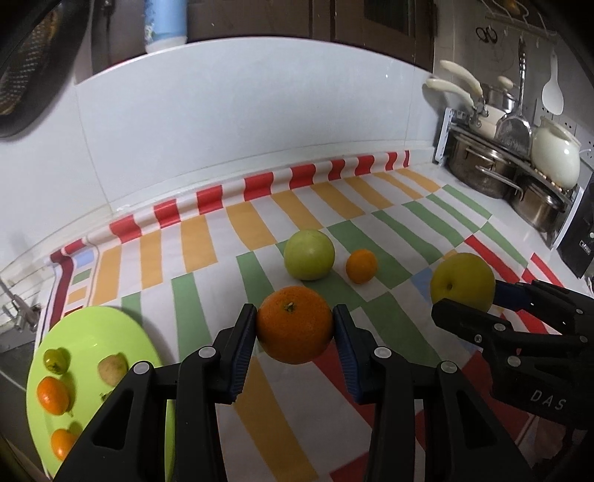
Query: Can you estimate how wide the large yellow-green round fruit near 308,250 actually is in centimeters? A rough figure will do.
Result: 5 centimeters
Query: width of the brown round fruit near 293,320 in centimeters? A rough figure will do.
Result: 4 centimeters
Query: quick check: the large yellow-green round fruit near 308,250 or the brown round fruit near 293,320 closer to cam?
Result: The brown round fruit
